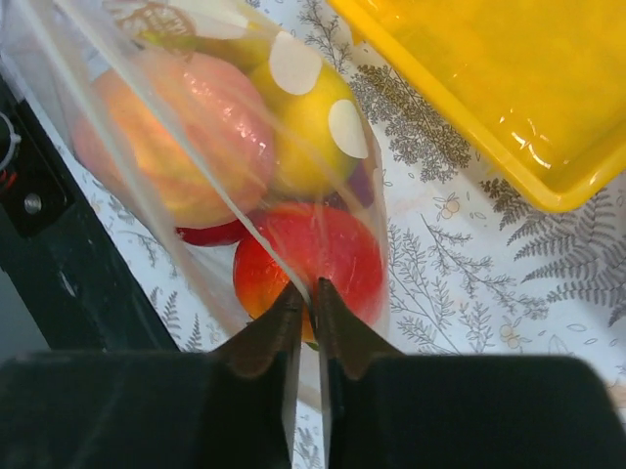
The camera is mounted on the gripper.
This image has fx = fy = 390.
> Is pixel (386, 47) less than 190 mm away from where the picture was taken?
No.
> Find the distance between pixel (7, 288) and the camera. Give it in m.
Approx. 0.397 m.
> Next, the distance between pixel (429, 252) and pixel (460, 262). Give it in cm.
Approx. 2.4 cm.
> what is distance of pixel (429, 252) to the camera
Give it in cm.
Approx. 30.9 cm.
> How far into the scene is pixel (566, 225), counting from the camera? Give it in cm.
Approx. 28.8 cm.
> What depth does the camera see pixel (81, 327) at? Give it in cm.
Approx. 37.7 cm.
